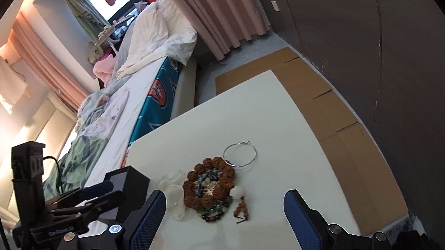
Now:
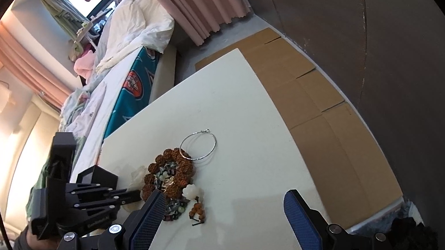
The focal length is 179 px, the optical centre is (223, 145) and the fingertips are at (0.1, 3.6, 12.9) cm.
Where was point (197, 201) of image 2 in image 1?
[242, 200]
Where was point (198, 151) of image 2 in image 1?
[239, 159]
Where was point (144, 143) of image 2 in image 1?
[180, 149]
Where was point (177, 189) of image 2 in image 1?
[223, 191]
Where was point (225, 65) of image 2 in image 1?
[260, 84]
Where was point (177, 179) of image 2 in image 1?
[223, 182]
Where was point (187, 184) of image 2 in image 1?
[233, 185]
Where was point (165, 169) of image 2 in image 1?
[207, 175]
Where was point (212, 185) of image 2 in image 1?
[255, 188]
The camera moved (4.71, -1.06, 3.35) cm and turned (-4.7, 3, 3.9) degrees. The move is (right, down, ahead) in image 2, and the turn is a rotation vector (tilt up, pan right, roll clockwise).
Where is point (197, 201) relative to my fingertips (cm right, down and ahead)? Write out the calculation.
In image 1: (242, 200)
Lens distortion: too large to triangulate
Estimated depth: about 19.5 cm
Right of the camera: about -3.0 cm
Down from the camera: about 6.3 cm
Offset = (right, down, depth) - fingertips = (-3.0, 6.3, 19.5) - (0.1, 3.6, 12.9) = (-3.1, 2.7, 6.6) cm
Would closing now pinch that exact spot? no
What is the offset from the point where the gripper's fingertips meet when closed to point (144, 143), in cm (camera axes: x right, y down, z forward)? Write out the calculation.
In image 1: (180, 149)
Lens distortion: too large to triangulate
Estimated depth: about 32.7 cm
Right of the camera: about -15.6 cm
Down from the camera: about -0.5 cm
Offset = (right, down, depth) - fingertips = (-15.6, -0.5, 32.7) - (0.1, 3.6, 12.9) = (-15.7, -4.1, 19.8) cm
Would closing now pinch that exact spot? no
